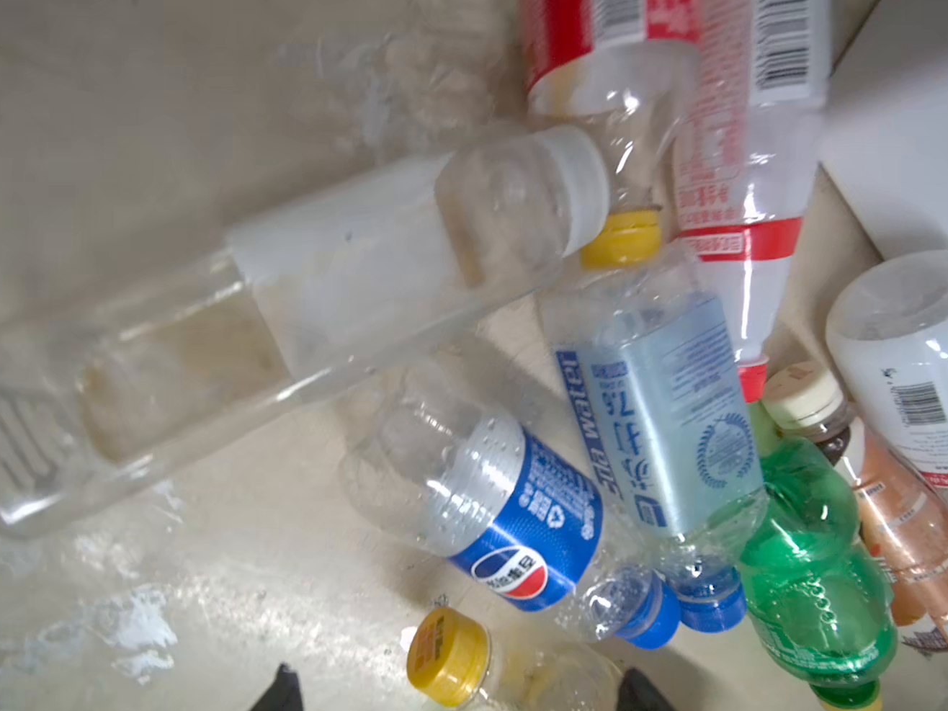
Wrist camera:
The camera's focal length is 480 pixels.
the orange-labelled bottle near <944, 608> distance from fingertips = 28.6 centimeters
the yellow cap near <450, 650> along-axis offset from the gripper tips = 5.8 centimeters
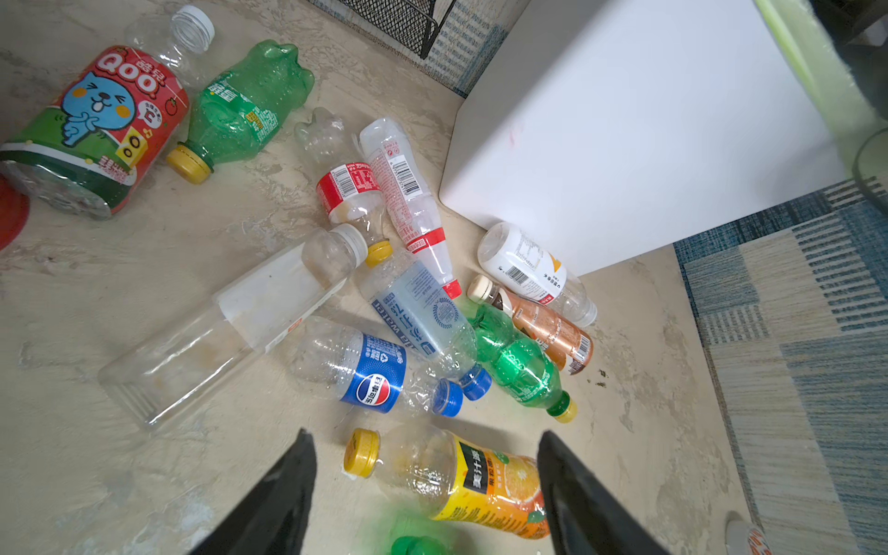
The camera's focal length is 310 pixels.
the yellow cap near <362, 452> distance from fingertips = 16.8 centimeters
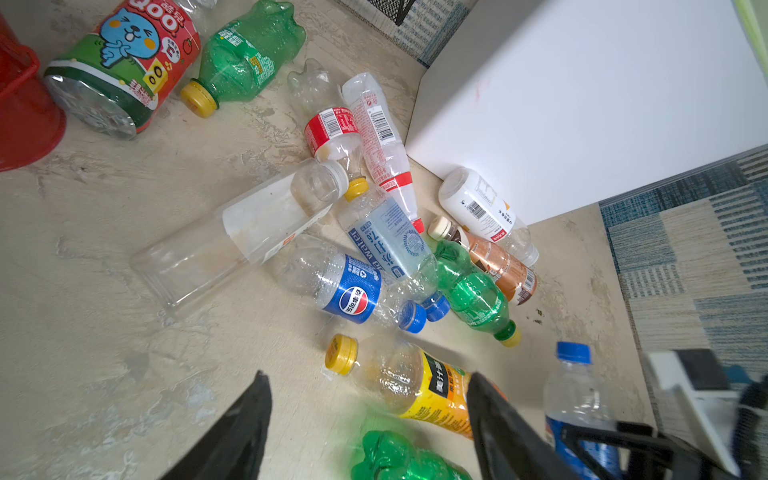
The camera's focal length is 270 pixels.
the yellow cap near <342, 349> distance from fingertips = 14.7 centimeters
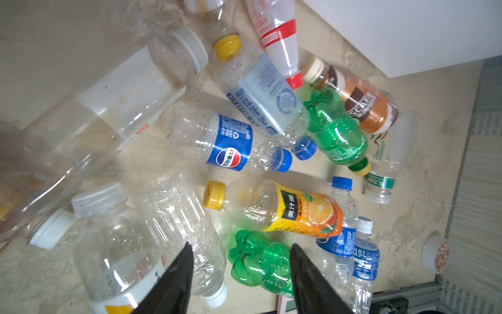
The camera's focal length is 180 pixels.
the yellow cap near <215, 189> distance from fingertips = 11.2 centimeters
